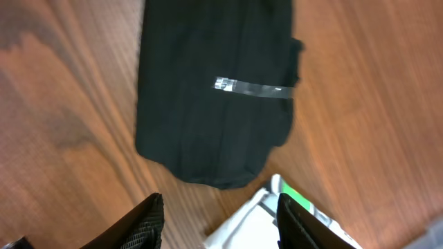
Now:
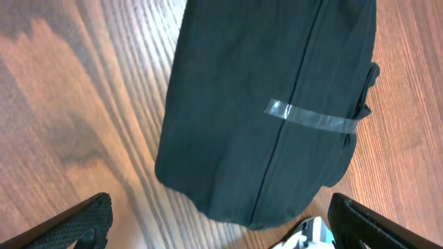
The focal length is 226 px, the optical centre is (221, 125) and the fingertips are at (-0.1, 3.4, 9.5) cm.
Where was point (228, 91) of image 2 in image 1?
[182, 74]
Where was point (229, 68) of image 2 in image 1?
[181, 55]
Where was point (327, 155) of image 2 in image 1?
[270, 118]
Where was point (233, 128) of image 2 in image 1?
[190, 103]
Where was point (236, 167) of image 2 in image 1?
[196, 135]
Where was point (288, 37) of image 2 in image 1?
[225, 27]
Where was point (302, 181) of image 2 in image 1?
[252, 142]
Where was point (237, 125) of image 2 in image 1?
[192, 100]
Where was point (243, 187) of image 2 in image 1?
[204, 150]
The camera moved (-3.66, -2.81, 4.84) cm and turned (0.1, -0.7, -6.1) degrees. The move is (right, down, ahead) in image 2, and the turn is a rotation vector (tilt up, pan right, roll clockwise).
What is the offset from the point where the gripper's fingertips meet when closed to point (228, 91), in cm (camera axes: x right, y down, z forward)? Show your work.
Same point in image 1: (182, 74)
Lens distortion: small
Without the rotation = (182, 74) rotated by (-0.1, 0.7, 6.1) degrees = (190, 71)
Parallax in x = 190 - 228 = -38 px
Pixels from centre = 190 - 221 = -31 px
Depth = (focal length * move right - pixels from centre * move ahead) / parallax = (226 * (-3.66) - (-31) * 4.84) / (-38) = (-827.16 - (-150.04)) / (-38) = -677.12 / (-38) = 17.8 cm
Right of the camera = (x - centre x) * depth / focal length = (228 - 221) * 17.8 / 226 = 0.6 cm
Down from the camera = (y - centre y) * depth / focal length = (91 - 125) * 17.8 / 226 = -2.7 cm
From the fingertips = (right, down, depth) - fingertips = (0.6, -2.7, 17.8) - (-0.1, 3.4, 9.5) = (0.7, -6.1, 8.3) cm
Between the fingers? no
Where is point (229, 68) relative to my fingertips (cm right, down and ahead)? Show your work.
Same point in image 1: (181, 55)
Lens distortion: small
Without the rotation = (181, 55) rotated by (-0.1, 0.7, 6.1) degrees = (191, 52)
Parallax in x = 191 - 229 = -38 px
Pixels from centre = 191 - 221 = -30 px
Depth = (focal length * move right - pixels from centre * move ahead) / parallax = (226 * (-3.66) - (-30) * 4.84) / (-38) = (-827.16 - (-145.2)) / (-38) = -681.96 / (-38) = 17.9 cm
Right of the camera = (x - centre x) * depth / focal length = (229 - 221) * 17.9 / 226 = 0.6 cm
Down from the camera = (y - centre y) * depth / focal length = (68 - 125) * 17.9 / 226 = -4.5 cm
From the fingertips = (right, down, depth) - fingertips = (0.6, -4.5, 17.9) - (-0.1, 3.4, 9.5) = (0.7, -7.9, 8.4) cm
Between the fingers? no
